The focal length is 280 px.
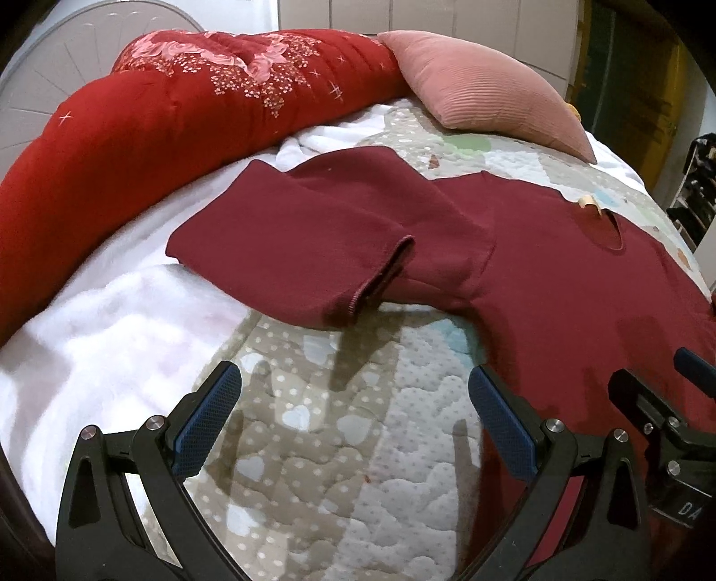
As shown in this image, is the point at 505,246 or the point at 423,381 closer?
the point at 423,381

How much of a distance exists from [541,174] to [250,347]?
40.5cm

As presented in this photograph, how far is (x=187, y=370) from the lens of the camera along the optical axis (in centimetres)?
12.6

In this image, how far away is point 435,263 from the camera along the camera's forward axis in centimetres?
16.0

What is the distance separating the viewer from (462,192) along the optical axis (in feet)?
0.74

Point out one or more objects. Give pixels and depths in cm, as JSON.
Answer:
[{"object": "quilt", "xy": [340, 447], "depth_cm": 10.9}]

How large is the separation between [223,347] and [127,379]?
74mm

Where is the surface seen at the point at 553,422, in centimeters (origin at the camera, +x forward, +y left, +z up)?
(6.4, -6.4, -4.2)

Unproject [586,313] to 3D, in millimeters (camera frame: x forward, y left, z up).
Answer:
(142, -163, -15)

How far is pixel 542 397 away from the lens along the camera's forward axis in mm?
110

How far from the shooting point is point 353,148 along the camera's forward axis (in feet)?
0.65

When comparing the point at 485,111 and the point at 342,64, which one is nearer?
the point at 485,111

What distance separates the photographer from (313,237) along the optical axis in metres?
0.16

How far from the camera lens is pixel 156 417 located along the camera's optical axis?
0.216 ft

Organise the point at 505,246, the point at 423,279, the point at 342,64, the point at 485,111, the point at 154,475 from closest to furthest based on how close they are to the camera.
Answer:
the point at 154,475 < the point at 423,279 < the point at 505,246 < the point at 485,111 < the point at 342,64

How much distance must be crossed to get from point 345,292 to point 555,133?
1.736 ft

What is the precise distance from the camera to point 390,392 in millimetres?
127

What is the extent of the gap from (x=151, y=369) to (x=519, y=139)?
58.5cm
